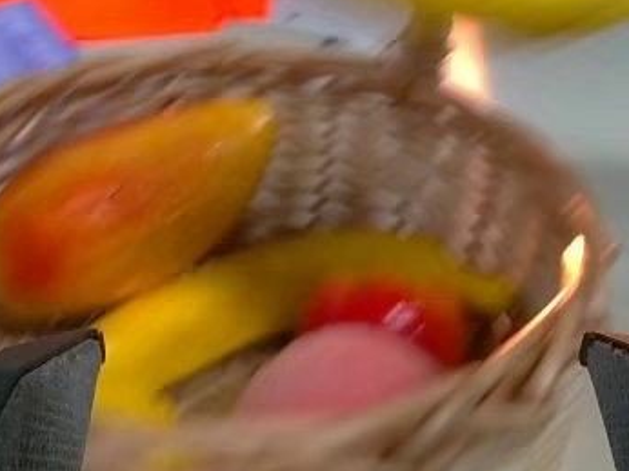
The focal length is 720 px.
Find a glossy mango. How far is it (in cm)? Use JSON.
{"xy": [117, 211], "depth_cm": 24.1}
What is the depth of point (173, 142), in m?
0.25
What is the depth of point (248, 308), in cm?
25.9
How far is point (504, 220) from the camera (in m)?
0.24
